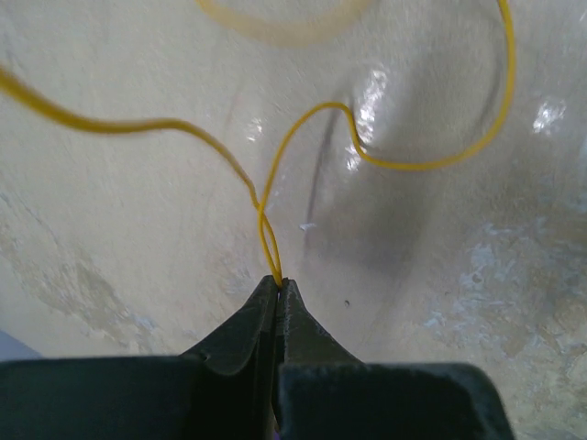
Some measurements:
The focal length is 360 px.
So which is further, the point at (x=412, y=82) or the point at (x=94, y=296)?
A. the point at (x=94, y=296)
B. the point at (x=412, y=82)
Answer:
A. the point at (x=94, y=296)
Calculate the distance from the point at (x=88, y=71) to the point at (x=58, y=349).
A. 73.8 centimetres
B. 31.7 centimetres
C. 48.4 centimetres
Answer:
B. 31.7 centimetres
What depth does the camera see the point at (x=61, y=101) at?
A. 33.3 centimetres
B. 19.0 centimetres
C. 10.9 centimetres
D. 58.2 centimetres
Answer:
B. 19.0 centimetres
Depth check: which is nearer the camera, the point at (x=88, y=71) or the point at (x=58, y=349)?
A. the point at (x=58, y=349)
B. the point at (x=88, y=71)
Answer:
B. the point at (x=88, y=71)
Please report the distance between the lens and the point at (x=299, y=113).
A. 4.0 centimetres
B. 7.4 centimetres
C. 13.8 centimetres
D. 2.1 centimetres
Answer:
C. 13.8 centimetres
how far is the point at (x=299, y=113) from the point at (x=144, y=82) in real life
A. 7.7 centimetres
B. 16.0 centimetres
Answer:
A. 7.7 centimetres
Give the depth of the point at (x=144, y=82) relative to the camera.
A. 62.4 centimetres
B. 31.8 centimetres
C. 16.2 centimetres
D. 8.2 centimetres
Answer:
C. 16.2 centimetres
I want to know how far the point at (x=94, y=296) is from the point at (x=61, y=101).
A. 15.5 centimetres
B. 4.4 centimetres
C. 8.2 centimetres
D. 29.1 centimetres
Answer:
A. 15.5 centimetres
